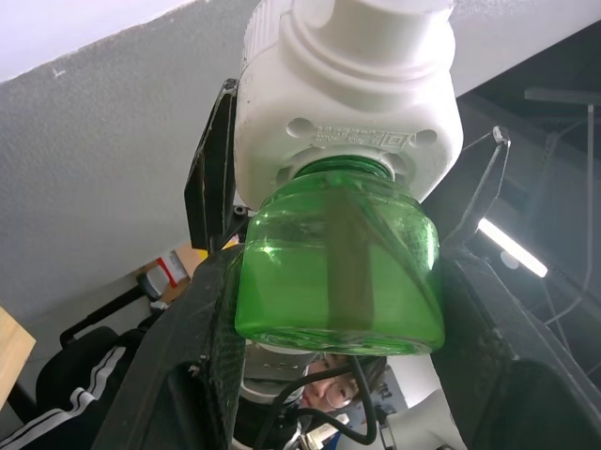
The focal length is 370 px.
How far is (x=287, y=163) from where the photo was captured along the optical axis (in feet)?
0.290

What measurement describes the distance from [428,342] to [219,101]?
0.275 feet

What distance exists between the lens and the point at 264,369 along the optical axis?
0.807 feet

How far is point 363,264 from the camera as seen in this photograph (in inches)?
2.79

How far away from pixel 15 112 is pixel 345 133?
59.1 centimetres

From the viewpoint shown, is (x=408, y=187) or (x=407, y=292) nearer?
(x=407, y=292)

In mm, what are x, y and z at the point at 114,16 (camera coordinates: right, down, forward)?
(-211, -235, 420)

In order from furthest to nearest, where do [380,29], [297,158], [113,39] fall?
[113,39]
[297,158]
[380,29]

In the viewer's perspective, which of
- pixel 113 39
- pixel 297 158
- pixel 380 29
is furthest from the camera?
pixel 113 39

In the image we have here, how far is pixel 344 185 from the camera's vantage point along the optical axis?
74mm

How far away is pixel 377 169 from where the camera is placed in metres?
0.085

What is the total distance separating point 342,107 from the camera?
0.076 meters

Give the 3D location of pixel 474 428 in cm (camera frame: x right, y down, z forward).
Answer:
(3.2, 3.8, 6.7)

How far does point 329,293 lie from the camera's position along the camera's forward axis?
70 millimetres

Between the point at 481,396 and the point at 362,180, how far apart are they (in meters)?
0.045

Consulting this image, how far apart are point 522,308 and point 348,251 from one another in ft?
0.107

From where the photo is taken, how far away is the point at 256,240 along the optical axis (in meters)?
0.078

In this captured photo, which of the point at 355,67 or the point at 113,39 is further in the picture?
the point at 113,39

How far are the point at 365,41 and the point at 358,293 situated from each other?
0.045m

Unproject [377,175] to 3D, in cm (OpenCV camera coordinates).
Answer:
(1.8, -1.0, 8.3)

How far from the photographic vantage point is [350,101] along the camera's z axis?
7.5 centimetres

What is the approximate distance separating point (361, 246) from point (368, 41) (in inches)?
1.46

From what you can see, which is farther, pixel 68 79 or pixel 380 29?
pixel 68 79
